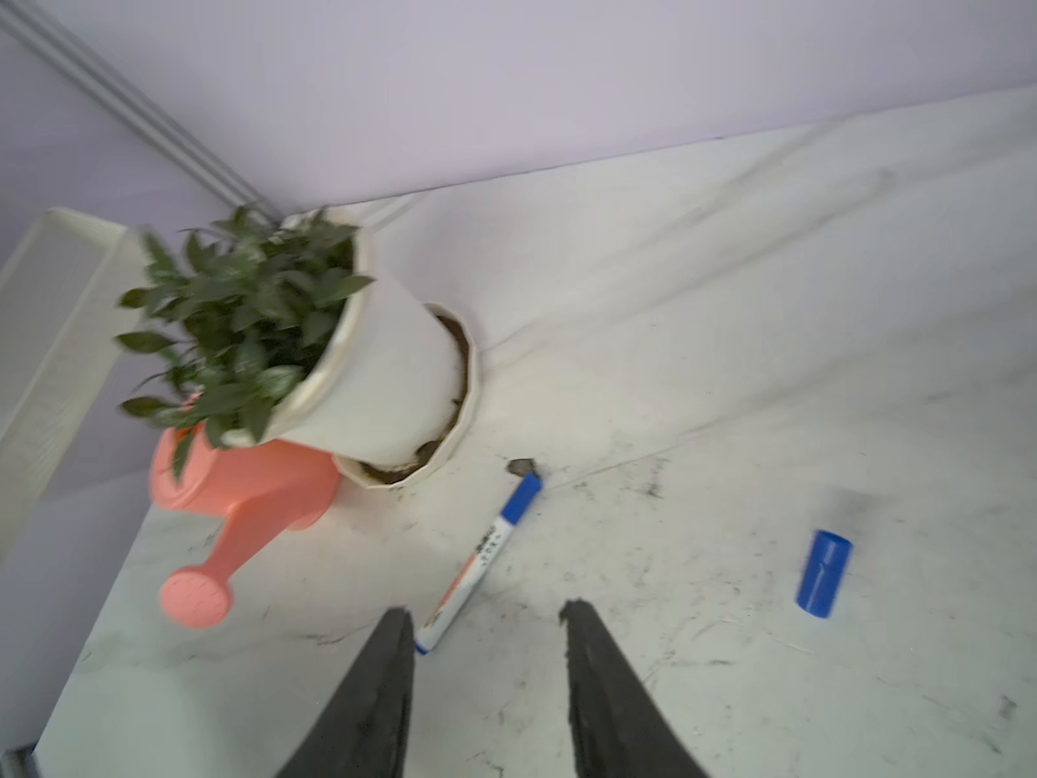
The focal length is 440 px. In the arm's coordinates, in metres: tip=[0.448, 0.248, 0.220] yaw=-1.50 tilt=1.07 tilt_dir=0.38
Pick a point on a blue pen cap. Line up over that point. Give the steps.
Blue pen cap: pixel (831, 549)
Going straight down, the gripper lands at: (659, 645)
Offset right in the image ≈ 0.089 m
Offset up in the image ≈ 0.038 m
Image right, in the arm's axes = (cos(yaw), sin(yaw)) = (cos(-1.50), sin(-1.50)) = (0.071, -0.997)
Image up, in the arm's axes = (-sin(yaw), cos(yaw)) = (0.997, 0.071)
Move = offset right × image right + offset up × image up = 0.089 × (0.071, -0.997) + 0.038 × (0.997, 0.071) = (0.044, -0.086) m
New position = tip + move = (0.448, 0.248) + (0.044, -0.086) = (0.492, 0.162) m
Distance to move = √(0.044² + (-0.086)²) = 0.097 m
Already lined up (within 0.02 m)? 0.097 ≥ 0.02, so no
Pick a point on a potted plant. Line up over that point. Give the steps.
Potted plant: pixel (308, 358)
Going straight down, the gripper lands at: (659, 645)
Offset right in the image ≈ -0.142 m
Offset up in the image ≈ 0.132 m
Image right, in the arm's axes = (cos(yaw), sin(yaw)) = (cos(-1.50), sin(-1.50)) = (0.071, -0.997)
Image up, in the arm's axes = (-sin(yaw), cos(yaw)) = (0.997, 0.071)
Move = offset right × image right + offset up × image up = -0.142 × (0.071, -0.997) + 0.132 × (0.997, 0.071) = (0.122, 0.151) m
New position = tip + move = (0.448, 0.248) + (0.122, 0.151) = (0.570, 0.399) m
Distance to move = √(0.122² + 0.151²) = 0.194 m
Already lined up (within 0.02 m)? 0.194 ≥ 0.02, so no
